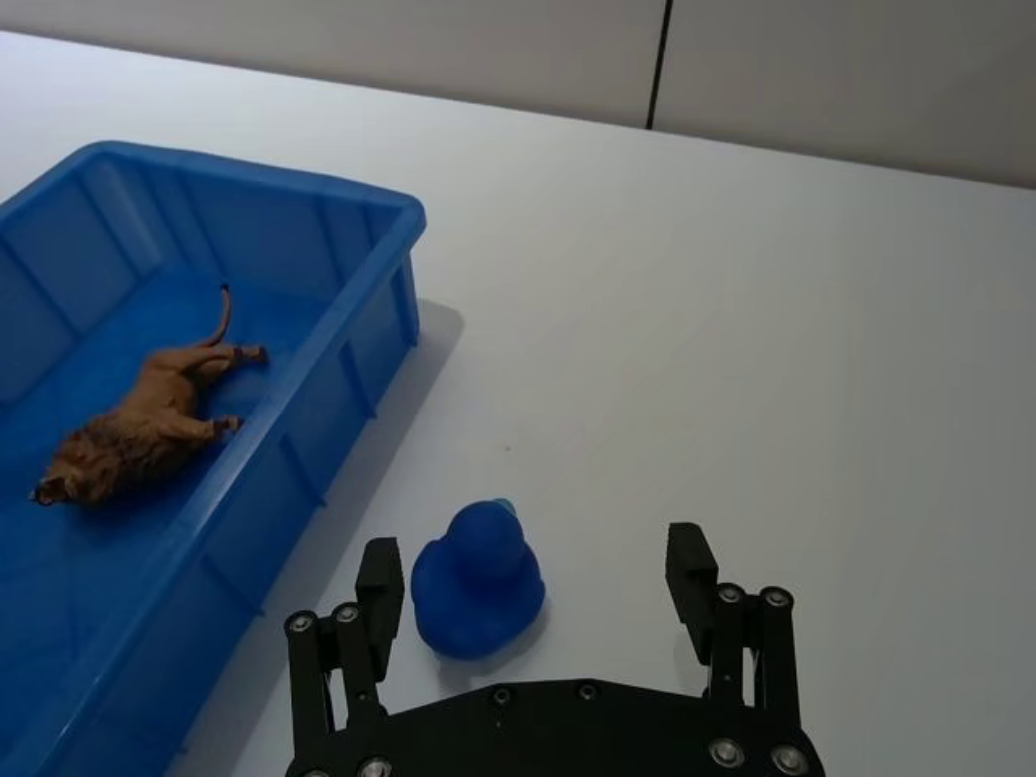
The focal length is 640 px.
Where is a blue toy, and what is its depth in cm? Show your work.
Location: (476, 583)
Opposite edges: (448, 529), (500, 647)
Size in pixels = sqrt((500 - 448)**2 + (647 - 529)**2) = 129 px
Real size ~ 4.3 cm
Distance from the camera = focal length * real size / size in pixels = 640 * 4.3 / 129 = 21.3 cm
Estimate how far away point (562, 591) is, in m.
0.240
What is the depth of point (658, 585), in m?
0.241
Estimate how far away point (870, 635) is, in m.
0.228
